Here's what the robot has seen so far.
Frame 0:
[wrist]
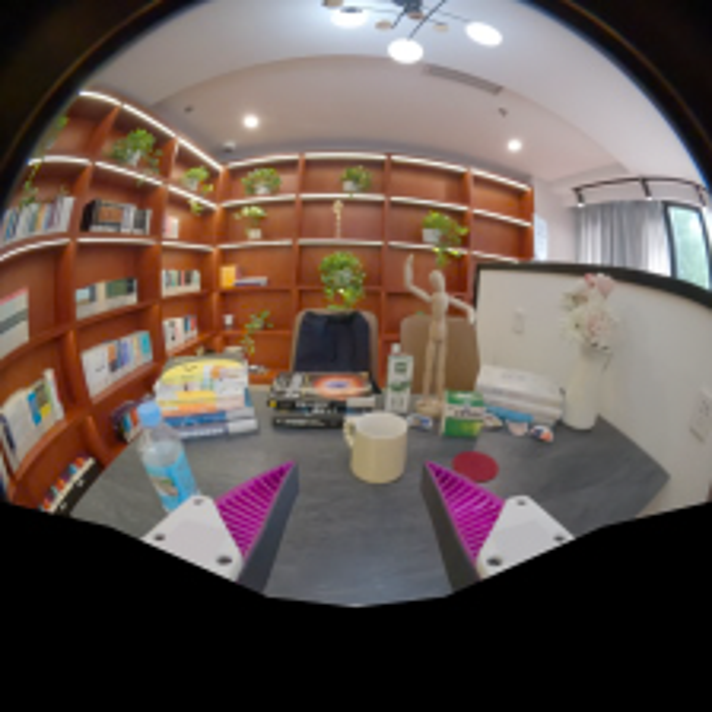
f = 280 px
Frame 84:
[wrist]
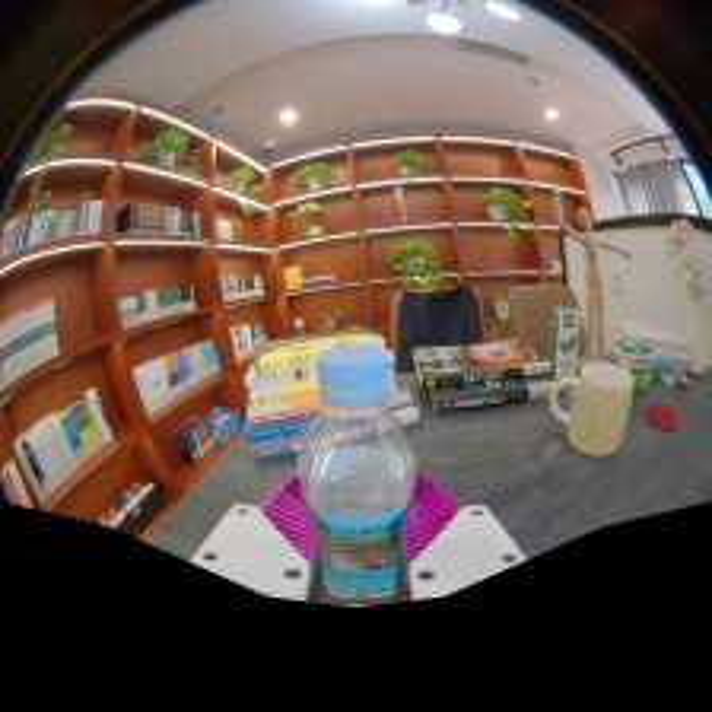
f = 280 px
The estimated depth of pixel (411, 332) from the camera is 1.06 metres.
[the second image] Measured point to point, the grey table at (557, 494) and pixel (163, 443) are 1.82 metres apart.
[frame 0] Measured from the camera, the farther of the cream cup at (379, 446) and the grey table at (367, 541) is the cream cup.
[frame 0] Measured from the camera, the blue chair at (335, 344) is 1.21 metres away.
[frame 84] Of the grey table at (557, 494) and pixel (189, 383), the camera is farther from pixel (189, 383).
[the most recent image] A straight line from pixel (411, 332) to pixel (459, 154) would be 2.16 metres long.
